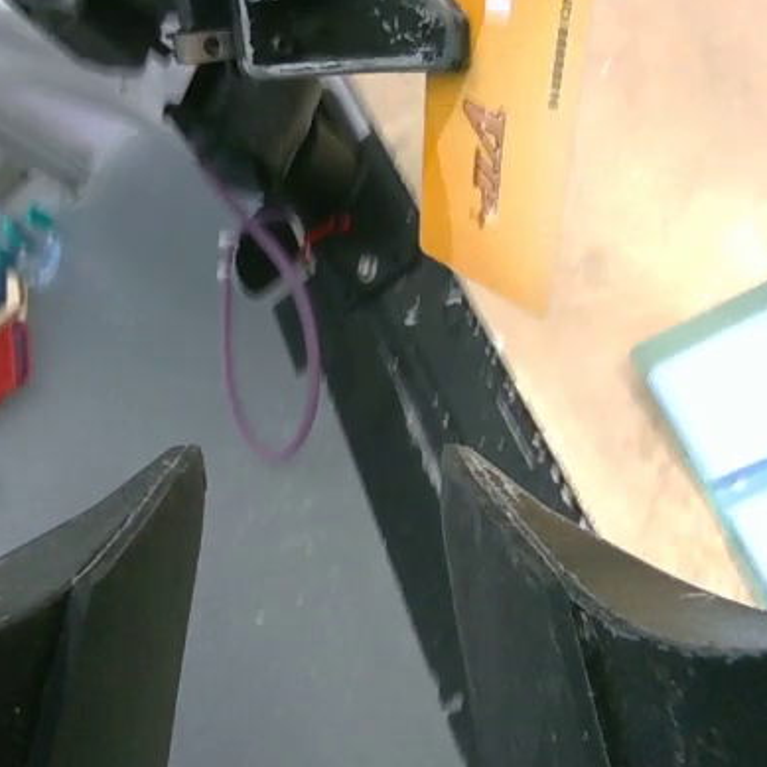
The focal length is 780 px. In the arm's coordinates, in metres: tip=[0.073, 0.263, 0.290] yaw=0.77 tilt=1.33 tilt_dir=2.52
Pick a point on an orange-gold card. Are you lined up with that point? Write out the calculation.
Orange-gold card: at (501, 115)
Spot straight below the gripper: (684, 594)
Error right in the picture ≈ 0.032 m, after correcting for the viewing angle (in raw pixels, the point is left of the landing spot)
Error up in the picture ≈ 0.090 m
Picture right, in the arm's axes = (cos(yaw), sin(yaw)) = (cos(0.77), sin(0.77)) = (0.718, 0.696)
Picture up, in the arm's axes = (-sin(yaw), cos(yaw)) = (-0.696, 0.718)
Move = error right × picture right + error up × picture up = 0.032 × (0.718, 0.696) + 0.090 × (-0.696, 0.718) = (-0.040, 0.087) m
Target = tip + move = (0.073, 0.263) + (-0.040, 0.087) = (0.033, 0.350) m
Distance to move = √((-0.040)² + 0.087²) = 0.096 m
Lined up (within 0.02 m)? 0.096 ≥ 0.02, so no
